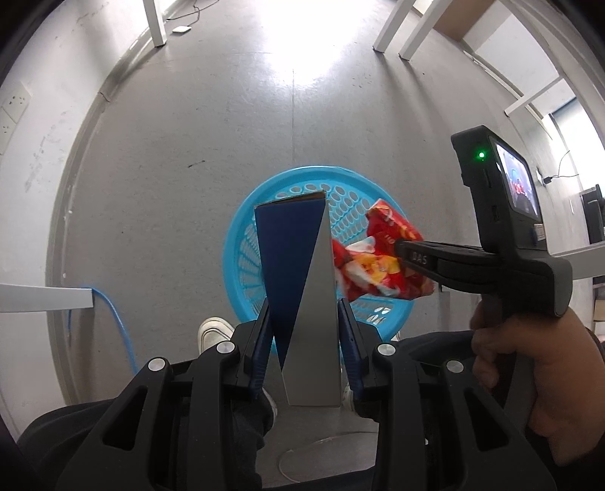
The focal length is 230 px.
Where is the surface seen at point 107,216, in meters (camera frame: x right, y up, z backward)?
(-0.532, 0.089, -0.450)

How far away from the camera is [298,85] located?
2.056 feet

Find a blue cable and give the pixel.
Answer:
(119,321)

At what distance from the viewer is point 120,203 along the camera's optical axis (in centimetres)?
46.5

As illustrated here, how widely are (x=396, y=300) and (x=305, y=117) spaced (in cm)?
56.2

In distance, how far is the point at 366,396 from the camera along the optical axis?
6.4 centimetres

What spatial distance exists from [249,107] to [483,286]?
2.304 ft

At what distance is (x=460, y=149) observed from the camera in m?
0.113

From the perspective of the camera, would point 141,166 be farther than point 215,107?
No

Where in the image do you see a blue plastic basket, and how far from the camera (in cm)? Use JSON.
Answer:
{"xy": [246, 241], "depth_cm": 30.6}

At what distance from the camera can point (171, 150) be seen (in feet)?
1.691

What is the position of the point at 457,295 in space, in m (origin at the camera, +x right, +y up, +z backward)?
(0.473, -0.142, -0.607)

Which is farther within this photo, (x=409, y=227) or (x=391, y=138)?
(x=391, y=138)

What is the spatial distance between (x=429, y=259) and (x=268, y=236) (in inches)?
3.82

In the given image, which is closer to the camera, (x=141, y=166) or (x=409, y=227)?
(x=409, y=227)

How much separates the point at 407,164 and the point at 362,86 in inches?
13.78

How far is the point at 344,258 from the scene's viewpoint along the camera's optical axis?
19.4cm

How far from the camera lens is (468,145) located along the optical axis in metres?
0.107

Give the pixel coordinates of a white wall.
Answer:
(34, 159)

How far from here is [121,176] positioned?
1.554ft
